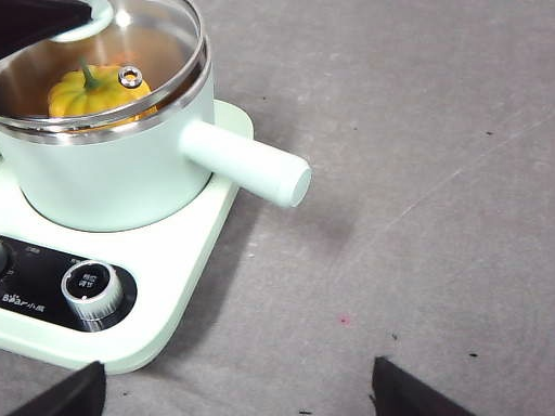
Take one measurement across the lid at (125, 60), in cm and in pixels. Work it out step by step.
Real size ≈ 14.6 cm
Edge pixels: (6, 126), (200, 20)
Size in pixels = sqrt((200 - 6)^2 + (126 - 20)^2) = 221 px
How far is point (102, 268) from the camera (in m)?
0.305
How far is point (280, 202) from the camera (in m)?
0.291
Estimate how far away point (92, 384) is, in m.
0.112
